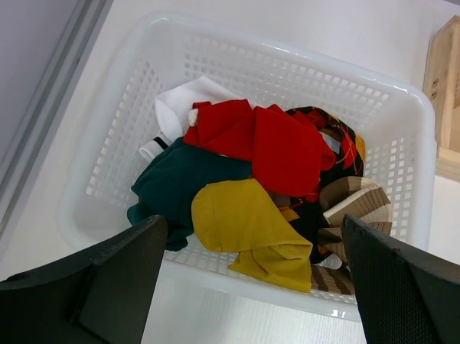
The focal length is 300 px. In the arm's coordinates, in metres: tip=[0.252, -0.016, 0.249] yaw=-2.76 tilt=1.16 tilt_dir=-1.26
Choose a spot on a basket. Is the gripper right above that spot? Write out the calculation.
Basket: at (171, 49)
Where the gripper would land: (227, 247)
Error right in the image ≈ -0.073 m
Error up in the image ≈ 0.222 m
Image right, in the arm's axes = (cos(yaw), sin(yaw)) = (cos(-2.76), sin(-2.76)) = (-0.928, -0.372)
Image up, in the arm's axes = (-sin(yaw), cos(yaw)) = (0.372, -0.928)
Move = error right × image right + error up × image up = -0.073 × (-0.928, -0.372) + 0.222 × (0.372, -0.928) = (0.150, -0.179) m
Target = tip + move = (0.252, -0.016) + (0.150, -0.179) = (0.402, -0.195) m
Length of the move = √(0.150² + (-0.179)²) = 0.234 m
Lined up (within 0.02 m)? 0.234 ≥ 0.02, so no
